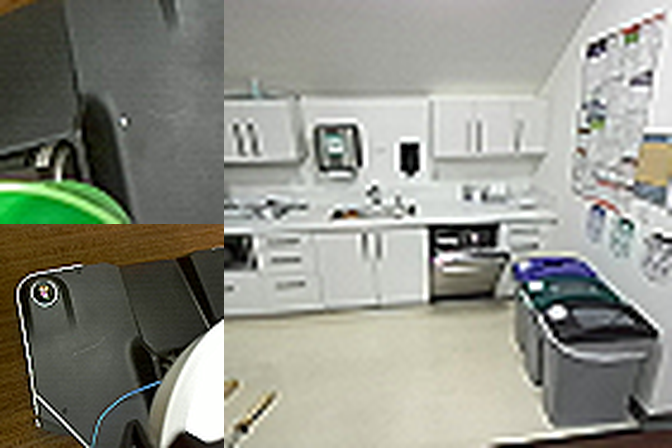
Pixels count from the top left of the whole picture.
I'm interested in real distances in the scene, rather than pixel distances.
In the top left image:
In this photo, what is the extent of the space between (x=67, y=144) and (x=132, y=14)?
0.18 m

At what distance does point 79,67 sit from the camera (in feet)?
1.53

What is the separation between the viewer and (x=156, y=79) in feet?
1.42

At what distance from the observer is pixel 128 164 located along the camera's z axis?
1.372 ft

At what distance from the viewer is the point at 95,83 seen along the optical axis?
1.489 ft

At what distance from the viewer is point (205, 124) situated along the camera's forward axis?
40.5cm

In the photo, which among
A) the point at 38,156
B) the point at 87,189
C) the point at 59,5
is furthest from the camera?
the point at 59,5

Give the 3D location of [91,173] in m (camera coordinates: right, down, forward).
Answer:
(-0.023, 0.066, 0.399)

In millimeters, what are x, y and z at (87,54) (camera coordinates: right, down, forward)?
(-32, -73, 467)

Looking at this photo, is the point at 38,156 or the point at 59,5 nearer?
the point at 38,156

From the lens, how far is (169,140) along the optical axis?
0.41 metres

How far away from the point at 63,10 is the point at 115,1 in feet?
0.35

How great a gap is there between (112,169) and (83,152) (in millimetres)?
46

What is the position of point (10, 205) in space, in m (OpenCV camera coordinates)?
(-0.043, 0.039, 0.153)

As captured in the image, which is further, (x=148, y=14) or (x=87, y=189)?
(x=148, y=14)

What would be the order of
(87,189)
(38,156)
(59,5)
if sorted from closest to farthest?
(87,189) → (38,156) → (59,5)

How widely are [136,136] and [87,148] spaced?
0.193 feet

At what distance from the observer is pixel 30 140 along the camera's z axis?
0.50 metres

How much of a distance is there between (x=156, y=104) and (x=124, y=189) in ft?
0.34

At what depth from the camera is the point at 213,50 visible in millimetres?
419

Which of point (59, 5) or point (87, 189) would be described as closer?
point (87, 189)

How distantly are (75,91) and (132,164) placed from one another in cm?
13.5

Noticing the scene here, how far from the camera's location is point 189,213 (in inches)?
15.44
